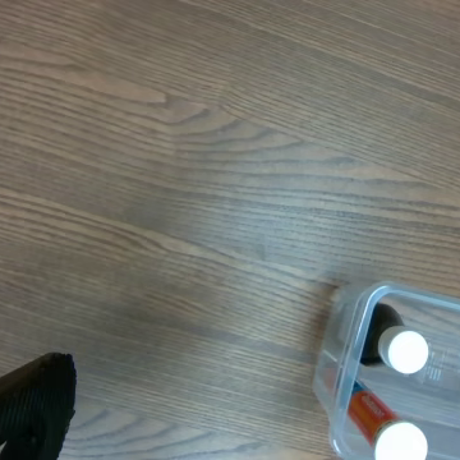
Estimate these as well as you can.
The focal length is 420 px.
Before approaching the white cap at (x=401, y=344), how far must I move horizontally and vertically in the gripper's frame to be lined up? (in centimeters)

Go 9.0 centimeters right and 12.4 centimeters down.

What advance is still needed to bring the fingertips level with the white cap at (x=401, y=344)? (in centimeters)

Looks like 15.2 centimeters.

